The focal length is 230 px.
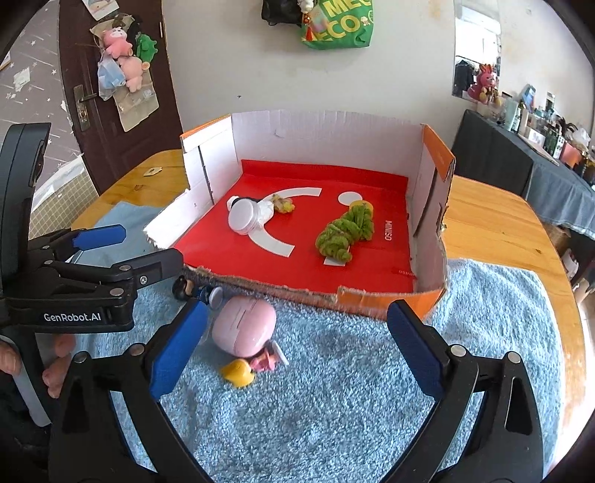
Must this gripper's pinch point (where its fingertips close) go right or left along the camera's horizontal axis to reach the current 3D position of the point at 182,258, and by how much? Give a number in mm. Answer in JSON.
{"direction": "left", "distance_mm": 82}

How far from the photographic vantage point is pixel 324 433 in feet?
0.366

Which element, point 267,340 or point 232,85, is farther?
point 232,85

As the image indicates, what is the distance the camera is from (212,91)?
3.968 ft

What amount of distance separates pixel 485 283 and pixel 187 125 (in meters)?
1.832

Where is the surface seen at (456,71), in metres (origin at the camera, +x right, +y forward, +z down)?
(0.837, 0.726, -0.863)

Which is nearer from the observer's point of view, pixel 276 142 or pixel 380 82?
pixel 276 142

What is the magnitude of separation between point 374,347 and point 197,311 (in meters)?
0.131

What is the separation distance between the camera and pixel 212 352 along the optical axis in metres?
0.161

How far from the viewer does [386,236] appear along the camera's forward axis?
241 millimetres

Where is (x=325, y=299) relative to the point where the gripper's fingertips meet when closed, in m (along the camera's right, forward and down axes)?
(0.017, 0.007, 0.002)

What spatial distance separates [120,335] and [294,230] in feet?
0.744

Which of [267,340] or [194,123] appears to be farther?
[194,123]

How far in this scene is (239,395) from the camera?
13.7cm

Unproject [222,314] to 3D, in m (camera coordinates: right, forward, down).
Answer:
(-0.058, 0.168, 0.062)

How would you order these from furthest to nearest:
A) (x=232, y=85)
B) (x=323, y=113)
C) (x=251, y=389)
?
(x=232, y=85), (x=323, y=113), (x=251, y=389)

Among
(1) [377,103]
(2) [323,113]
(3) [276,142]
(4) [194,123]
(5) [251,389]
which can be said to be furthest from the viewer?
(4) [194,123]

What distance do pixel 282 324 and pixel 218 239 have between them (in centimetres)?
12.7

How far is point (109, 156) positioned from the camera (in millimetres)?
922

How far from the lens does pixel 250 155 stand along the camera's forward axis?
0.344 metres

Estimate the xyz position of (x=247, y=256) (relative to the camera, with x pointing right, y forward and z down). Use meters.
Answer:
(-0.050, 0.233, 0.020)

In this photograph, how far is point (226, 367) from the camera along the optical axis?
0.465ft

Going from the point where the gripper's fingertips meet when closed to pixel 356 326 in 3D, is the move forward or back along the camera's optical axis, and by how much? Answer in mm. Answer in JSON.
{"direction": "forward", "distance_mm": 39}

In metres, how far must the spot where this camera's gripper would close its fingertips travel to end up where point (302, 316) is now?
0.058

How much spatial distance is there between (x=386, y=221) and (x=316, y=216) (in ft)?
0.282

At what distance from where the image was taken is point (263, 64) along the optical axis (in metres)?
1.024

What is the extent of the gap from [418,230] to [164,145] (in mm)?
1659
